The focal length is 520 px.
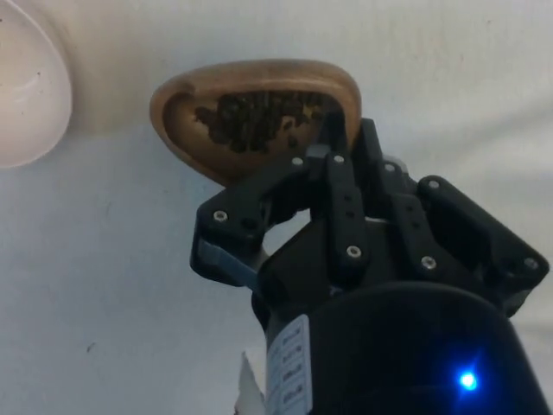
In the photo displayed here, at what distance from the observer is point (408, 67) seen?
1.266 ft

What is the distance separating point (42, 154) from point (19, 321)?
243mm

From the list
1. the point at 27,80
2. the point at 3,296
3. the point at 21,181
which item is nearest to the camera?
the point at 27,80

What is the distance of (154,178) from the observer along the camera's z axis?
42.5 cm

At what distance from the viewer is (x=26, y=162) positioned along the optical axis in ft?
1.117

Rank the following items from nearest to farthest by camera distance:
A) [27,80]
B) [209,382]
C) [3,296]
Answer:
[27,80] → [3,296] → [209,382]

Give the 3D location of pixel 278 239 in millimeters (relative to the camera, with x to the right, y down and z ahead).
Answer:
(1, 21, 473)

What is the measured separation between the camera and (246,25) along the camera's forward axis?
1.179 ft

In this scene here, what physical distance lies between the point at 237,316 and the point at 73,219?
0.601 ft

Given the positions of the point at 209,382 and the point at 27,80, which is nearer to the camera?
the point at 27,80

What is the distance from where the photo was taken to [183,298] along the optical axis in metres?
0.506

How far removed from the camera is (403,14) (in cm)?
36.2

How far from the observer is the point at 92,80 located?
375 millimetres

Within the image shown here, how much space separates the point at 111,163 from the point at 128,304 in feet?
0.510

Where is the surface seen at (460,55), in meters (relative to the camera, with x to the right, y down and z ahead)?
(0.132, -0.117, 0.383)

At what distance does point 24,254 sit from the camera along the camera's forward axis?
46.1 cm

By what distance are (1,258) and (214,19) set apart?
0.282 metres

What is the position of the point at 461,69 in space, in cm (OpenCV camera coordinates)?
(13.5, -10.8, 39.0)

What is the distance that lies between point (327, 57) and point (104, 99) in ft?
0.537

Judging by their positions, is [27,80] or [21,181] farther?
[21,181]

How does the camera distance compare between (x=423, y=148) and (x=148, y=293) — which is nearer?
(x=423, y=148)

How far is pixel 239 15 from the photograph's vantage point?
1.166ft

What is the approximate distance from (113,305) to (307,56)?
0.297m
